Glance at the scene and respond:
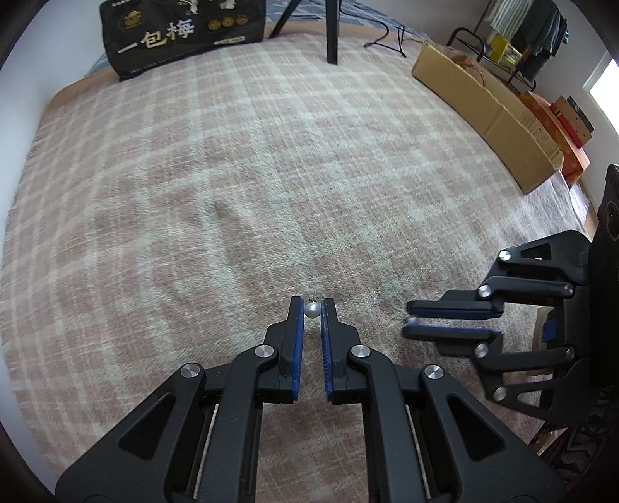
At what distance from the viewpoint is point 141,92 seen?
0.612ft

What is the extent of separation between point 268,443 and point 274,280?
99mm

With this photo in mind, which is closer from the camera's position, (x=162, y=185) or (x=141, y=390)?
(x=141, y=390)

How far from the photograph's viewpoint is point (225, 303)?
0.408 feet

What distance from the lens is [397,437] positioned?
0.04m

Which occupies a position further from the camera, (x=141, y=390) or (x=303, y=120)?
(x=303, y=120)

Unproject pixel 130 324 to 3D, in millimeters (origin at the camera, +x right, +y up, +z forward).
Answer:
(-109, -48, 108)

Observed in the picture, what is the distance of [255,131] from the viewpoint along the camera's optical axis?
176 millimetres

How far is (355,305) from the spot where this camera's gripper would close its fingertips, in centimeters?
2.8

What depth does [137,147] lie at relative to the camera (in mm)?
155

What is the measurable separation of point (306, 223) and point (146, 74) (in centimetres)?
31.5

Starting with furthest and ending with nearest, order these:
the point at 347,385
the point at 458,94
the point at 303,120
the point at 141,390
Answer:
the point at 458,94, the point at 303,120, the point at 141,390, the point at 347,385

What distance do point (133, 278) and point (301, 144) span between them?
15.5 cm

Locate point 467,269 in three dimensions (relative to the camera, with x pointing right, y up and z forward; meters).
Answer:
(0.123, -0.020, 0.157)

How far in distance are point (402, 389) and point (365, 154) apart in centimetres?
17.1

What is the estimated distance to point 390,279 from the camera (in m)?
0.15

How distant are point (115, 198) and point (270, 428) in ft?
0.62

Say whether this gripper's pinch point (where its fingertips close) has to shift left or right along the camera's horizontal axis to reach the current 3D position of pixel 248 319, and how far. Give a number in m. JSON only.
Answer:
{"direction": "left", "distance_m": 0.034}

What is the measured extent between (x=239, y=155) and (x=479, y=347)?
0.20 metres

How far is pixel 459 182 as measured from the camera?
0.626ft

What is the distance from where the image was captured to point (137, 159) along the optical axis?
0.15m

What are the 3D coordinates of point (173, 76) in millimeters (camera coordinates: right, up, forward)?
(-167, 205, 202)

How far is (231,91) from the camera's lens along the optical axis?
19.5 centimetres

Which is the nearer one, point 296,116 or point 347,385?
point 347,385

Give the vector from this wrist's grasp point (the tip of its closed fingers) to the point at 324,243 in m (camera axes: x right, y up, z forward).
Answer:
(0.009, 0.035, 0.017)

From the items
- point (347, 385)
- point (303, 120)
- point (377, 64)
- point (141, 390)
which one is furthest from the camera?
point (377, 64)

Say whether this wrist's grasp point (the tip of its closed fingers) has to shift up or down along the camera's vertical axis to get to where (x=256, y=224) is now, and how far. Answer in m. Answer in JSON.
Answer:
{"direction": "up", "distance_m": 0.047}
